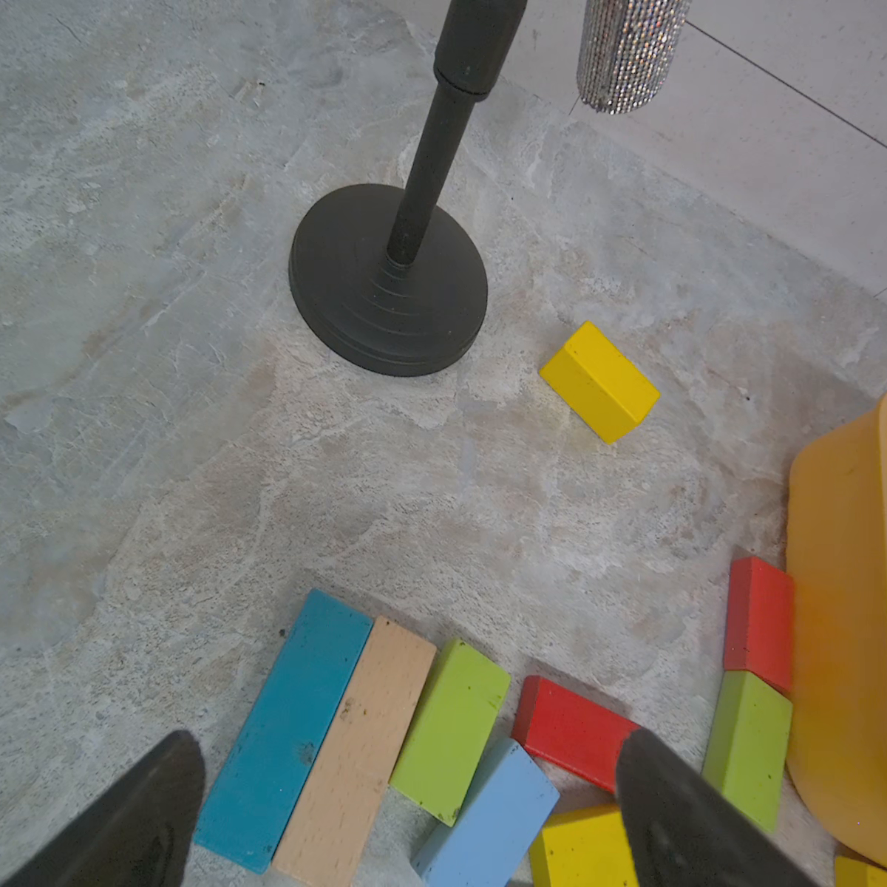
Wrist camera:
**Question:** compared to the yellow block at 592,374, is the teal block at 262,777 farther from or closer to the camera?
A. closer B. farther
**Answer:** A. closer

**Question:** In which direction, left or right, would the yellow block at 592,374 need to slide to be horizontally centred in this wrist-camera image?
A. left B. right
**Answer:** A. left

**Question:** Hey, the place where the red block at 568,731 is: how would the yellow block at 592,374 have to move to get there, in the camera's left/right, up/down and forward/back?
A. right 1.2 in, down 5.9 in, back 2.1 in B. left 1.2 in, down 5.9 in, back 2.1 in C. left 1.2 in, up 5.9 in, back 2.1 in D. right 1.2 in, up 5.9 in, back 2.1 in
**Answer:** B. left 1.2 in, down 5.9 in, back 2.1 in

